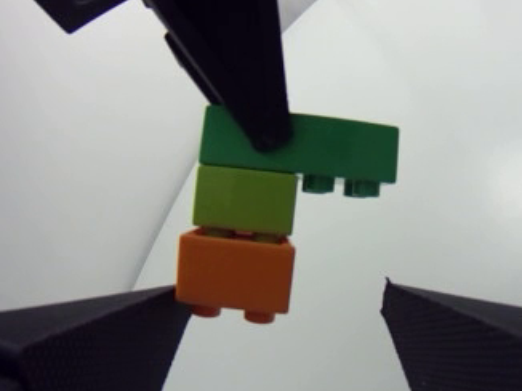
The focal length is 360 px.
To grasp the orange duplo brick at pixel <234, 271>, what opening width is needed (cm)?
2.0

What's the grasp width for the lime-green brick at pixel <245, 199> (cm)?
1.8

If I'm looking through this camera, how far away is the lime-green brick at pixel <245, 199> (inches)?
4.2

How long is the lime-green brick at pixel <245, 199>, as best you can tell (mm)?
29

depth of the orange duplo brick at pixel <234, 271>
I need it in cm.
10.0

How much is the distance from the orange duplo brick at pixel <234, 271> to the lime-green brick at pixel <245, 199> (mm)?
22

